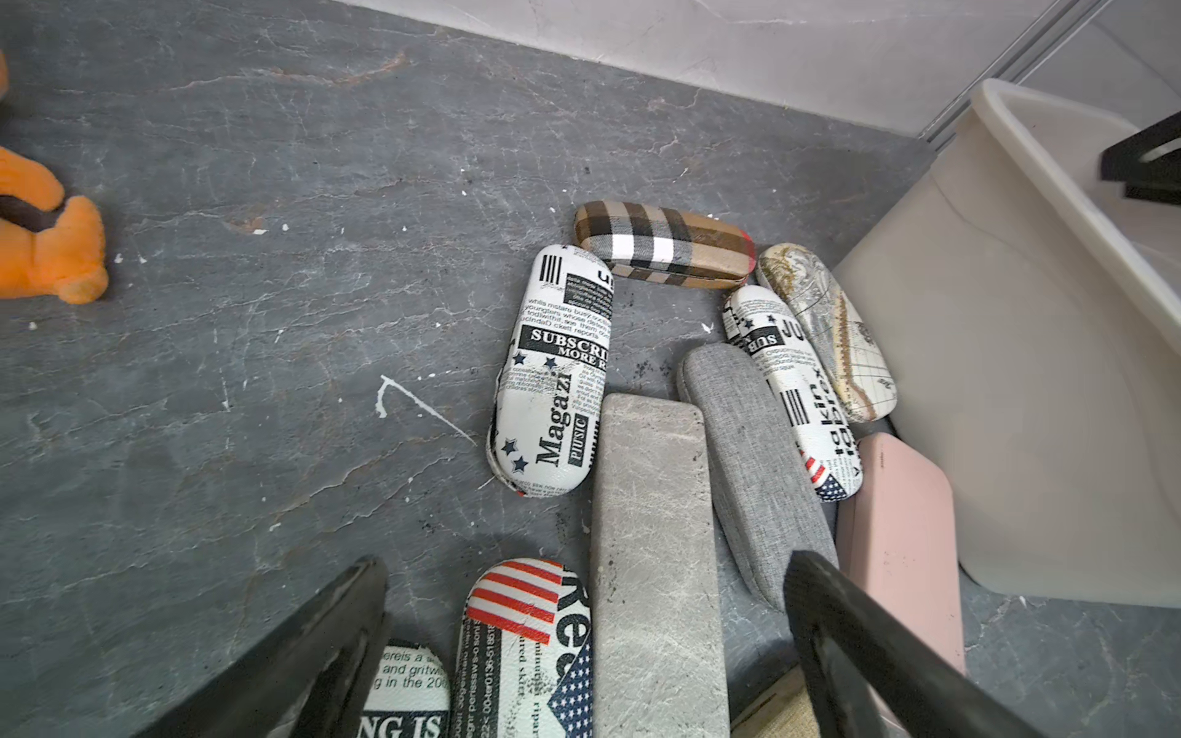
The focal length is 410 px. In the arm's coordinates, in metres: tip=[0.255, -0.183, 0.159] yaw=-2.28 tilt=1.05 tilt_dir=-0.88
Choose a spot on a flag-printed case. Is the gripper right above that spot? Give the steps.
Flag-printed case: at (531, 638)
Where the gripper would land: (519, 607)
Gap right in the image ≈ 0.006 m
Gap up in the image ≈ -0.011 m
Image right, in the arm's axes = (cos(yaw), sin(yaw)) = (cos(-2.28), sin(-2.28)) = (-0.651, -0.759)
Image up, in the arm's axes = (-sin(yaw), cos(yaw)) = (0.759, -0.651)
Move = gap right · image right + gap up · image up = 0.006 · (-0.651, -0.759) + (-0.011) · (0.759, -0.651) = (-0.012, 0.003) m
New position = tip + move = (0.255, -0.183) + (-0.012, 0.003) = (0.243, -0.180) m
Distance to move = √((-0.012)² + 0.003²) = 0.012 m
Lined up (within 0.02 m)? 0.012 < 0.02, so yes
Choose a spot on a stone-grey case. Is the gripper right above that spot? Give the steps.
Stone-grey case: at (652, 543)
Where the gripper would land: (519, 607)
Gap right in the image ≈ 0.067 m
Gap up in the image ≈ 0.027 m
Image right, in the arm's axes = (cos(yaw), sin(yaw)) = (cos(-2.28), sin(-2.28)) = (-0.651, -0.759)
Image up, in the arm's axes = (-sin(yaw), cos(yaw)) = (0.759, -0.651)
Move = gap right · image right + gap up · image up = 0.067 · (-0.651, -0.759) + 0.027 · (0.759, -0.651) = (-0.023, -0.068) m
New position = tip + move = (0.255, -0.183) + (-0.023, -0.068) = (0.232, -0.251) m
Distance to move = √((-0.023)² + (-0.068)²) = 0.072 m
Lined up (within 0.02 m)? 0.072 ≥ 0.02, so no
